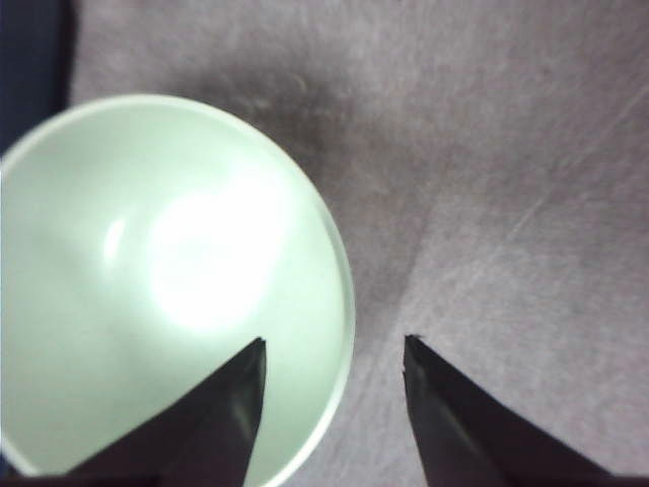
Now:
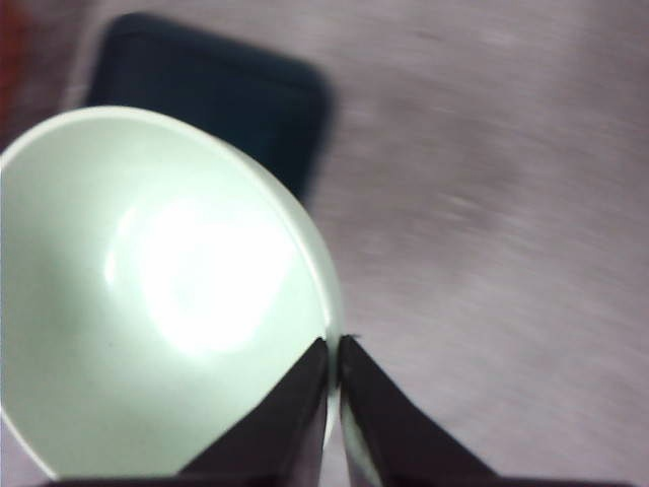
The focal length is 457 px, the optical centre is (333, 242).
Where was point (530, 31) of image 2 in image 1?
out of view
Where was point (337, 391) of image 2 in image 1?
on the gripper
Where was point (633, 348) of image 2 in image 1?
[486, 241]
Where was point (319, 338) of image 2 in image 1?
on the gripper
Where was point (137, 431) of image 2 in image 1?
out of view
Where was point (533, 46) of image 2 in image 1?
out of view
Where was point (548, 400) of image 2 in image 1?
[394, 338]
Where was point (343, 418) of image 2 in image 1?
on the gripper
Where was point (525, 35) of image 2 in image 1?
out of view
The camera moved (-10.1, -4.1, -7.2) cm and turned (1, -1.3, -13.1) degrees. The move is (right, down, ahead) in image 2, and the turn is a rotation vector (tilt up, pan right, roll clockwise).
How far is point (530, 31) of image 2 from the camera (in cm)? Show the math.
Match in image 1: out of view, so can't triangulate
Estimated depth ≈ 26.1 cm
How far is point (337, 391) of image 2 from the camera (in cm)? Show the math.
Match in image 1: it moves with the camera, so can't triangulate
Estimated depth ≈ 11.6 cm
